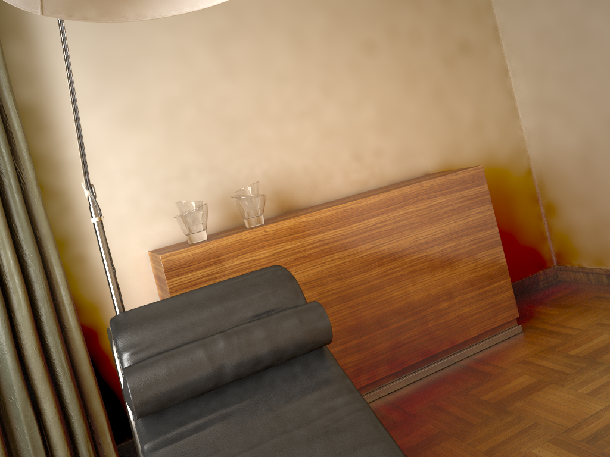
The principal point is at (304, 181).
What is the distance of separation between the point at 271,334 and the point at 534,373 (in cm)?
143

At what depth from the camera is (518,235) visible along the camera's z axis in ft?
11.0

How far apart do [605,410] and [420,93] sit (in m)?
1.89

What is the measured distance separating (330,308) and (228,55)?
4.47 ft

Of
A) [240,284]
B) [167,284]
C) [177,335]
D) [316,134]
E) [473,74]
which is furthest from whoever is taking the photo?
[473,74]

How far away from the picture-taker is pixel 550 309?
9.74ft

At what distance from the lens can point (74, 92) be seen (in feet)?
5.20

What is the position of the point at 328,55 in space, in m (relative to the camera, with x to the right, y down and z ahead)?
(0.13, -0.70, 2.93)

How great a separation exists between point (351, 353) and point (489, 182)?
154 centimetres

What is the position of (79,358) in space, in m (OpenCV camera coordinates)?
(-0.90, 0.71, 2.09)

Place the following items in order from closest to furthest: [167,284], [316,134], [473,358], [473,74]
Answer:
[167,284], [473,358], [316,134], [473,74]

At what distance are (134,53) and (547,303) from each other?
8.70 feet

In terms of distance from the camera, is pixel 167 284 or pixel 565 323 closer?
pixel 167 284

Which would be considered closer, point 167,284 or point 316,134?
point 167,284

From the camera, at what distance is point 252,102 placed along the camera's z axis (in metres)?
2.73

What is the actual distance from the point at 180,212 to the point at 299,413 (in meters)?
1.13

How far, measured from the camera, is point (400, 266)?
248cm

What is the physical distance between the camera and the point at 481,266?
8.74 ft

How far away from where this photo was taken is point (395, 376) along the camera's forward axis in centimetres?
245

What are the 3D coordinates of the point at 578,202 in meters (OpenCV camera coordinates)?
(1.66, 0.13, 3.19)

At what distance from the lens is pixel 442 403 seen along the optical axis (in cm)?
220

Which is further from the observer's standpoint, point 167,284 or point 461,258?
point 461,258

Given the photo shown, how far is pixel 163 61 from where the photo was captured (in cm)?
257
